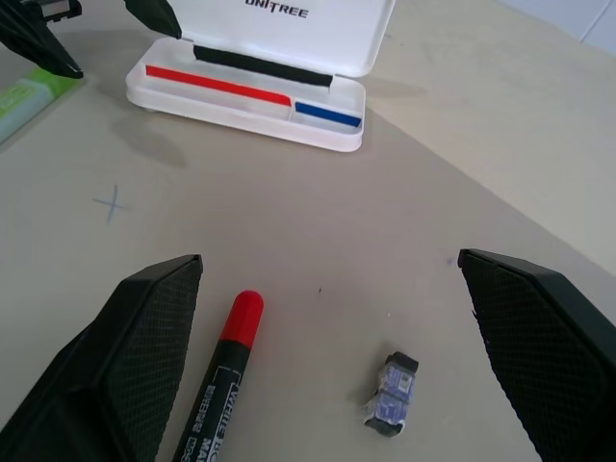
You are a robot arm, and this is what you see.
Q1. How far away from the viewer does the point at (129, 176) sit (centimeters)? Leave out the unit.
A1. 26.2

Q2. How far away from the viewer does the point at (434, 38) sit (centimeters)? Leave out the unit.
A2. 47.5

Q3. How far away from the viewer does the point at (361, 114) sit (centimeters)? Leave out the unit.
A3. 33.1

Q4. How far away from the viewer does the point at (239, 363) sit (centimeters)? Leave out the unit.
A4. 18.8

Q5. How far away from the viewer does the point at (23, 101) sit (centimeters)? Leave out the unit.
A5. 27.7

